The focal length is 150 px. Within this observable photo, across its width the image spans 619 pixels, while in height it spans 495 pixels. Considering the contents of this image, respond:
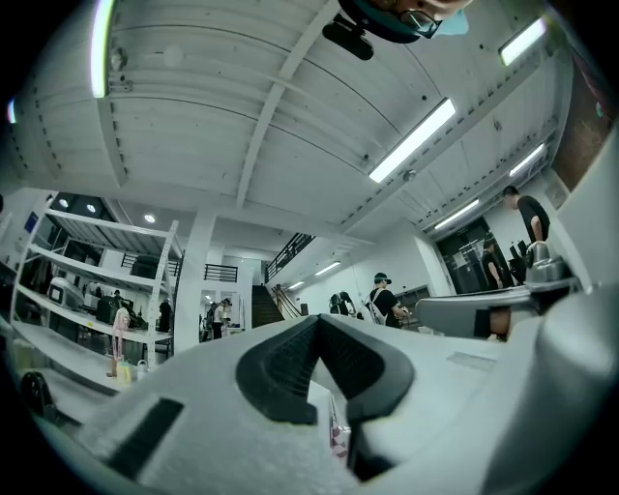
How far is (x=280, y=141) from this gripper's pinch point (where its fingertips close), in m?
1.783

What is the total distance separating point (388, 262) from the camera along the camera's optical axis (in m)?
3.256

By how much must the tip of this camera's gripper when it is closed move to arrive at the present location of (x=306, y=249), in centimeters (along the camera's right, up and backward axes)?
(-20.8, -11.8, -404.7)

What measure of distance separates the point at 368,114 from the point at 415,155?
98.1 cm

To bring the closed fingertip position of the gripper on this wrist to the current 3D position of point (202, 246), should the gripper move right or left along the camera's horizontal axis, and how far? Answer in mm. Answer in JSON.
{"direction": "left", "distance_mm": 1300}

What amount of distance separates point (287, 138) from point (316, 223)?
5.194ft

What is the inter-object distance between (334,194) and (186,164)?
2.128 meters

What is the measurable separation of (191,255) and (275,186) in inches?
54.68

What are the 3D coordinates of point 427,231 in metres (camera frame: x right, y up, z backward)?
(3.394, 0.367, -3.651)

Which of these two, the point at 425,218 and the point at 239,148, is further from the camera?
the point at 425,218

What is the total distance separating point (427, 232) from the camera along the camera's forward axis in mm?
3675

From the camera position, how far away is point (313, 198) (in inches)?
89.16

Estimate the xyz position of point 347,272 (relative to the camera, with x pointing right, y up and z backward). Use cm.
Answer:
(105.6, -86.3, -433.1)

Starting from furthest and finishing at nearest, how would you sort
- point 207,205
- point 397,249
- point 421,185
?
point 397,249, point 421,185, point 207,205

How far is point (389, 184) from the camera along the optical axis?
6.883ft

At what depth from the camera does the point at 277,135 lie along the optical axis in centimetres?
132.6

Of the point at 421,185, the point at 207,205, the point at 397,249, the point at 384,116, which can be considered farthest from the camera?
the point at 397,249

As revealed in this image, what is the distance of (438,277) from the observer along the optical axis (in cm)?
273.9

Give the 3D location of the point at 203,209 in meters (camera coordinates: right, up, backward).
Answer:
(-1.457, 0.462, -1.647)

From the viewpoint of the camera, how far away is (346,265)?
173.68 inches

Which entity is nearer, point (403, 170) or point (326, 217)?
point (403, 170)

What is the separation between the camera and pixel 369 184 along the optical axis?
6.904 feet

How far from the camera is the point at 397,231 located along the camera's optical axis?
3146mm

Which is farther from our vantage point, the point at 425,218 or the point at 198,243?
the point at 425,218

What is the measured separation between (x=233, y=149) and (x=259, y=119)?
53.4 centimetres

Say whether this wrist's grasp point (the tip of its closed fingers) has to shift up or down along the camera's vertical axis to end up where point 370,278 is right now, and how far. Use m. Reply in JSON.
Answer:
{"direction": "down", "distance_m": 0.865}

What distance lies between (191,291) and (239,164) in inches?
60.88
